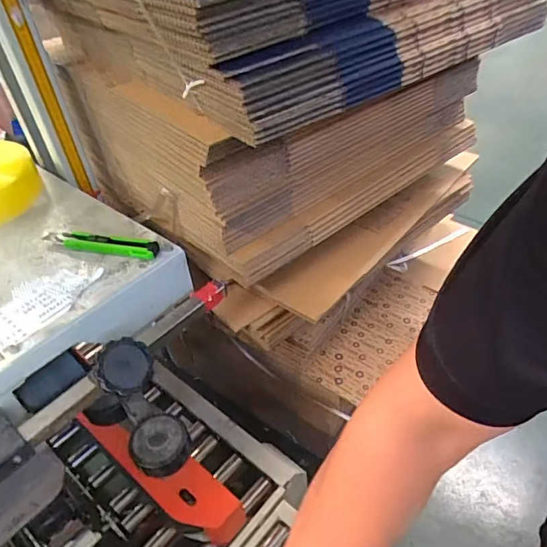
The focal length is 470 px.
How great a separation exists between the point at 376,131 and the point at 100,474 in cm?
79.8

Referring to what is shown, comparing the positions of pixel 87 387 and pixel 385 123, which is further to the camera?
pixel 385 123

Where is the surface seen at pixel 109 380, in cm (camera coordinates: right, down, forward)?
(-18.2, 12.0, 52.3)

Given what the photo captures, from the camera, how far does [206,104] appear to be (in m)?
0.574

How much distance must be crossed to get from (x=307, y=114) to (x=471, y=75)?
485mm

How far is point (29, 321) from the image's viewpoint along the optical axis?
1.862 ft

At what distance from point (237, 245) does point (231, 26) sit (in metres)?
0.282

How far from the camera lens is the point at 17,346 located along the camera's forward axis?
1.779 ft

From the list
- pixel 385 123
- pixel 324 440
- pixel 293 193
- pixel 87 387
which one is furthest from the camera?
pixel 324 440

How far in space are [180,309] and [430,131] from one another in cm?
56.9

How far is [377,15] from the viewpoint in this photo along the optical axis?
2.057ft

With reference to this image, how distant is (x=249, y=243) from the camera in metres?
0.697

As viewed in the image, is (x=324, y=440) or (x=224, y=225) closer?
(x=224, y=225)

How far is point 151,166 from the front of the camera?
2.338 feet

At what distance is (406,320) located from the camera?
98.0 centimetres

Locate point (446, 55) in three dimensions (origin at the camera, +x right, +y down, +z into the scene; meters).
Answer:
(0.237, -0.295, 0.672)

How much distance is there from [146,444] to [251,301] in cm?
26.7

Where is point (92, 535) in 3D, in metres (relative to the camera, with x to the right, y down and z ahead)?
(-0.315, 0.458, 0.800)

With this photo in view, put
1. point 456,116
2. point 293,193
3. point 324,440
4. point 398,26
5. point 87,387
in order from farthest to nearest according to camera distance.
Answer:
point 324,440 > point 456,116 > point 293,193 > point 398,26 > point 87,387

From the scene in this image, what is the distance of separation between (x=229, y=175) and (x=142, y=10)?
0.195 meters

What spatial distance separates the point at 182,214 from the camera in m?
0.726

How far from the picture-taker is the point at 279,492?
0.834 meters

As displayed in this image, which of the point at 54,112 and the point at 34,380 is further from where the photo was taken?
the point at 54,112
